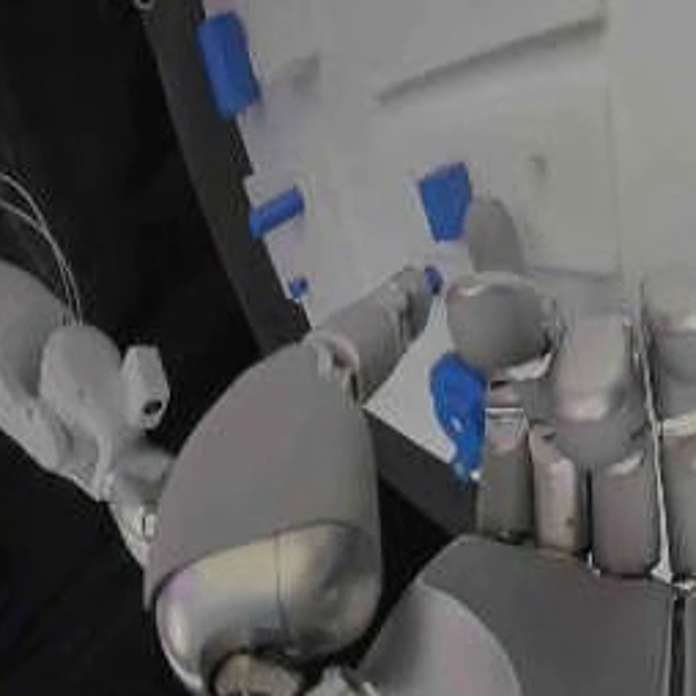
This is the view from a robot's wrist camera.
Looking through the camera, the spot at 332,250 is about 25.7 centimeters away.
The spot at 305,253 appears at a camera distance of 29.3 centimeters.
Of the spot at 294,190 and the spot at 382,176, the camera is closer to the spot at 382,176.
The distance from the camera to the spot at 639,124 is 7.7 centimeters.
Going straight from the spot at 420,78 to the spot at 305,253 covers 16.9 centimeters.
